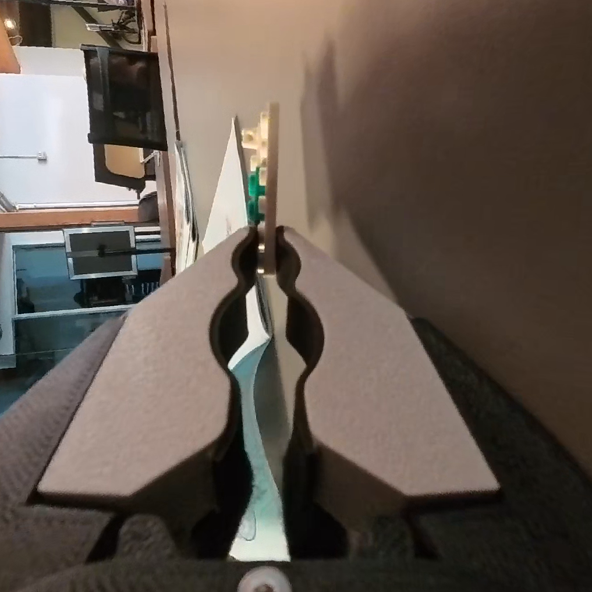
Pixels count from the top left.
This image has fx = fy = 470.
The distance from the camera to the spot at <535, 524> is 2.5 in.
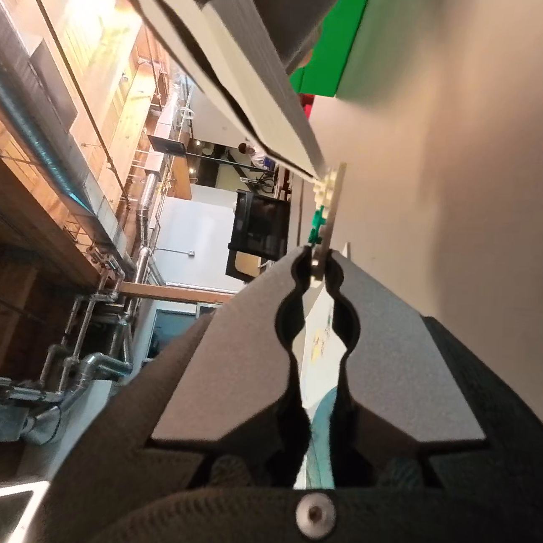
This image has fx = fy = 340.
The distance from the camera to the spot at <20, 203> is 135.4 in.
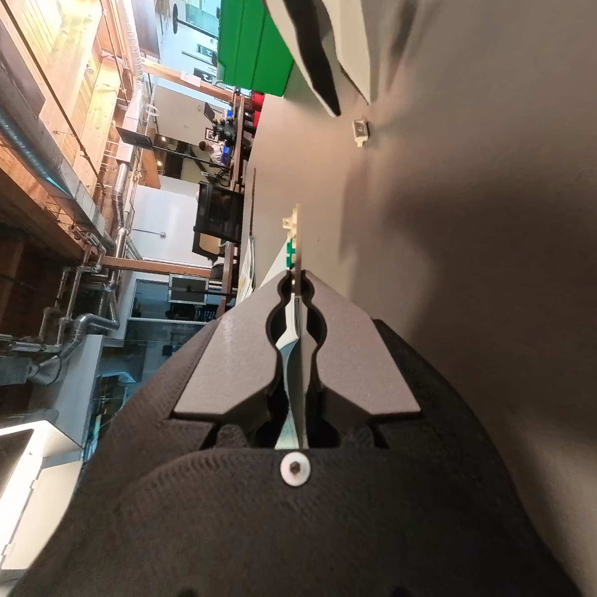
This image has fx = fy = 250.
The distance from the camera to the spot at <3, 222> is 121.7 in.
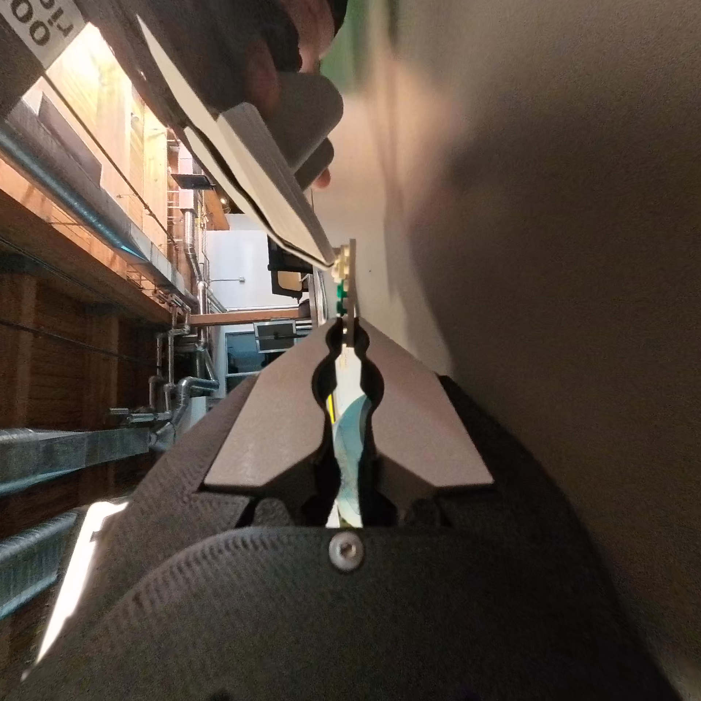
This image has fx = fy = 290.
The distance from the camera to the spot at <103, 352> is 134.5 in.
